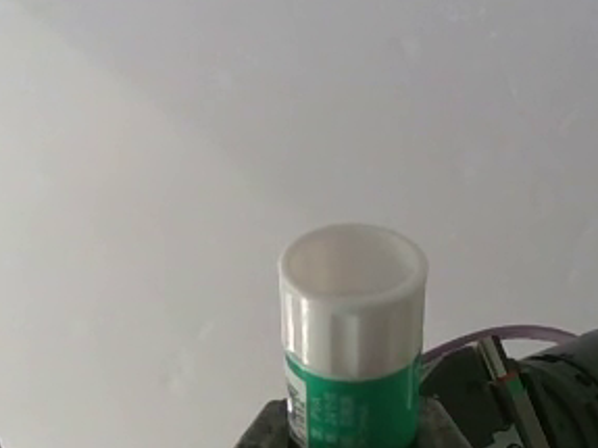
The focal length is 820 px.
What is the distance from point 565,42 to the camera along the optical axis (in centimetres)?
63.9

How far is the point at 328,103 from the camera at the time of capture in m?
0.70

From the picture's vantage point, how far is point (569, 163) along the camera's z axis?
2.146 ft

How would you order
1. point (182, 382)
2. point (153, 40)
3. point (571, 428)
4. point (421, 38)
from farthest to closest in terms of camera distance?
point (182, 382) > point (153, 40) > point (421, 38) > point (571, 428)

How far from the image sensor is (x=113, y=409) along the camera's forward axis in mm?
828

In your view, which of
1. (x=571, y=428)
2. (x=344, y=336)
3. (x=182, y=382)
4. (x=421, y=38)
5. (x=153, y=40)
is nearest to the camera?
(x=344, y=336)

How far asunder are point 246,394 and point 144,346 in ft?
0.36

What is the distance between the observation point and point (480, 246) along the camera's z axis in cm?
68.8

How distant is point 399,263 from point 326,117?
60.7 centimetres

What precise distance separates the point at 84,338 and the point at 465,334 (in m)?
0.38

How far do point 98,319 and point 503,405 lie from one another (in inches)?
25.89

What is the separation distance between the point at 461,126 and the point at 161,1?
0.906 ft

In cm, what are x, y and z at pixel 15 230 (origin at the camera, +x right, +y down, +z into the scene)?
(-27.2, 0.8, 81.8)

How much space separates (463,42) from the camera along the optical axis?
0.66m

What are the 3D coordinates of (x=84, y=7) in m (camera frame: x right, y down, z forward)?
(-0.185, -0.186, 0.750)

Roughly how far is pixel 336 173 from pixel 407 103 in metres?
0.09

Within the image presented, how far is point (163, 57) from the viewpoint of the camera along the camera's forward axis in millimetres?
738

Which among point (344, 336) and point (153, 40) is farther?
point (153, 40)

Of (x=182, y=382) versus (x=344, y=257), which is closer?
(x=344, y=257)

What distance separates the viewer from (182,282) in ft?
2.55

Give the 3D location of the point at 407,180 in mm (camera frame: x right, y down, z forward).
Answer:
(92, -36, 696)

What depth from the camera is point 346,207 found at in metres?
0.72
